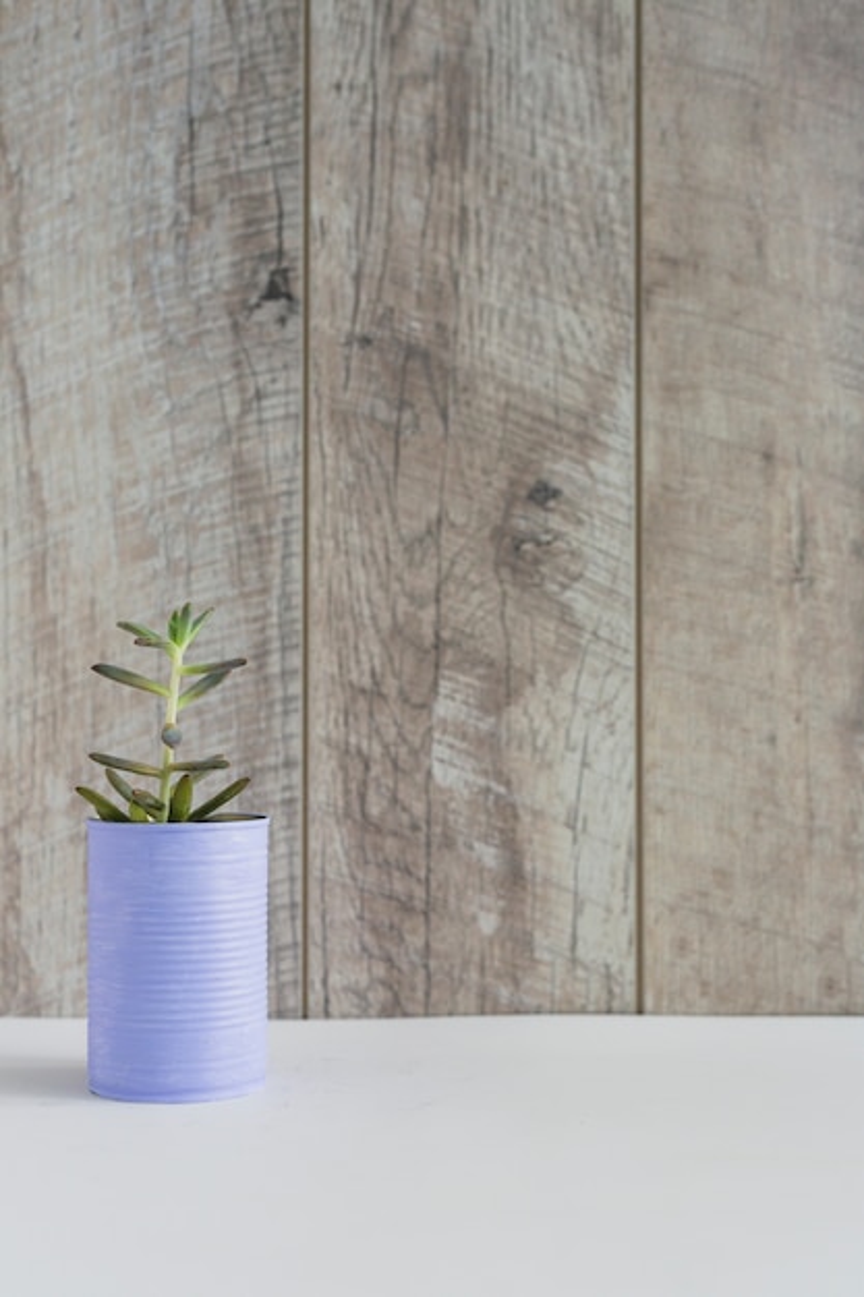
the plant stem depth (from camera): 0.98 metres.
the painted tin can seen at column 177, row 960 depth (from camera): 0.96 metres.
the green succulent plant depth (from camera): 0.97 metres.
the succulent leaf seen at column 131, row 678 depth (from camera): 0.98 metres.
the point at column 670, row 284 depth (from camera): 1.16 metres.
